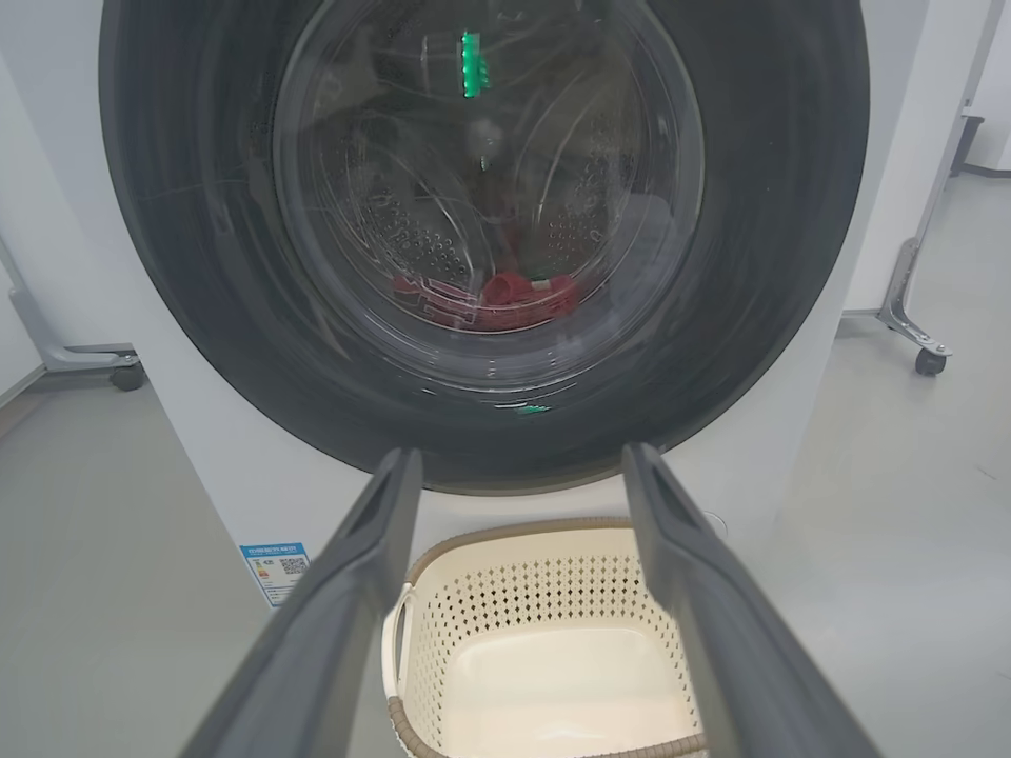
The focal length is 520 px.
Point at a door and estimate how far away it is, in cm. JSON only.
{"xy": [765, 210], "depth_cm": 34.2}
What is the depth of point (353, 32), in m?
0.314
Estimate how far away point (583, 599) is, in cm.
56.0
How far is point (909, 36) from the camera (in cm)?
30.0
